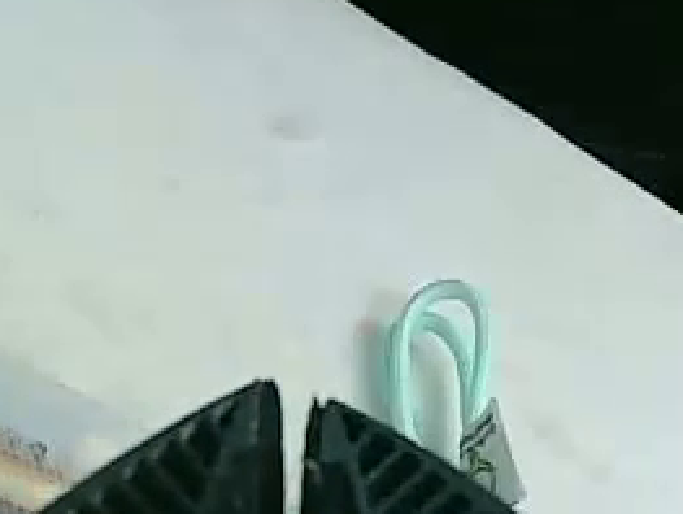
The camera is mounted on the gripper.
point (136, 497) depth from viewpoint	4.5 inches
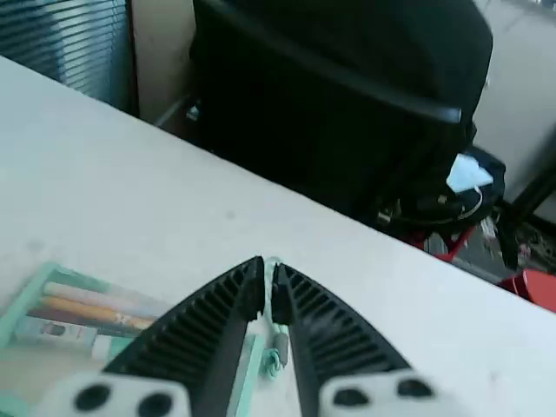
point (432, 395) depth from viewpoint	2.9 inches
